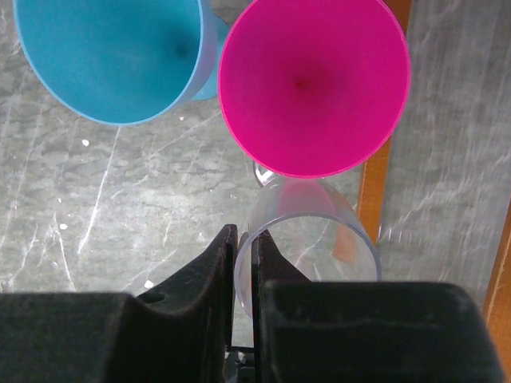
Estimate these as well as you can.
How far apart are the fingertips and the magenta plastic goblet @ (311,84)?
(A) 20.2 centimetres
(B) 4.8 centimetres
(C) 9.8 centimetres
(C)
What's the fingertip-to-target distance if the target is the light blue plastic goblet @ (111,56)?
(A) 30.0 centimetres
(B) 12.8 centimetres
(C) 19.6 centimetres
(B)
